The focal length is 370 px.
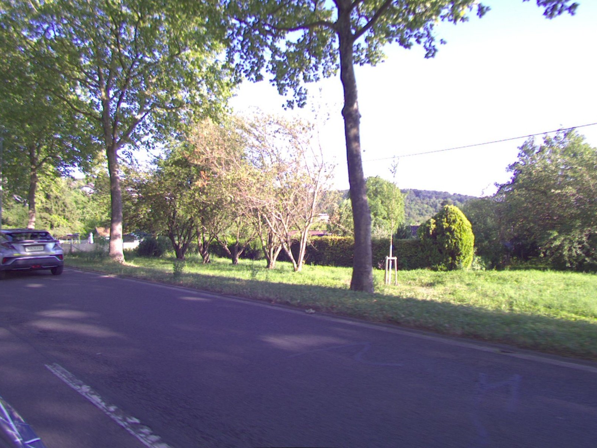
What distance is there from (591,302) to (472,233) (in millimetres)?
10601

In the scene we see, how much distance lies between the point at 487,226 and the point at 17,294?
2595 cm

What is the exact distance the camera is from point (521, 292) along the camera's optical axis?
14.7 meters

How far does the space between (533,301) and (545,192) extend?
1662cm

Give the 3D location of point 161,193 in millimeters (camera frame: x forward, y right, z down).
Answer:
(25192, -9309, -1985)

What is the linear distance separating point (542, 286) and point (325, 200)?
13558 mm

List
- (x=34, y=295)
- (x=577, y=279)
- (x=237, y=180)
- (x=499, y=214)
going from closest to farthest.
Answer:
(x=34, y=295)
(x=237, y=180)
(x=577, y=279)
(x=499, y=214)

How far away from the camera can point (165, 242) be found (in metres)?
37.6

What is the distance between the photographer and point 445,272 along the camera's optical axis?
20.2m

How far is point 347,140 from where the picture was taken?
27.4 ft

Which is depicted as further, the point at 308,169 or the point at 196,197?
the point at 196,197

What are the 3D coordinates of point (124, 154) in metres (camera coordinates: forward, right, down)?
(23.64, -11.05, -4.29)

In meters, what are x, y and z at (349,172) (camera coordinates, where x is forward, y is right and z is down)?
(8.40, 1.14, -1.14)

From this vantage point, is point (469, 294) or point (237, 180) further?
point (237, 180)

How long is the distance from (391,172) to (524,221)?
15.4 meters

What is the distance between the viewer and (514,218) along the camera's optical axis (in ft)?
93.2

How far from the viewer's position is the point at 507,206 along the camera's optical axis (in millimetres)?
29883

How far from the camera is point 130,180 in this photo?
28.5 m

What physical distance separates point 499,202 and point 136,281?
90.7 feet

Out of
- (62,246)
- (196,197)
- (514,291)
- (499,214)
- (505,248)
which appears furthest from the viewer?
(505,248)

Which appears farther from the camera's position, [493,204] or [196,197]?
[493,204]

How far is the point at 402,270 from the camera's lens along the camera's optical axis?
2499cm

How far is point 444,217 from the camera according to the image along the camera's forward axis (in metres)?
23.3
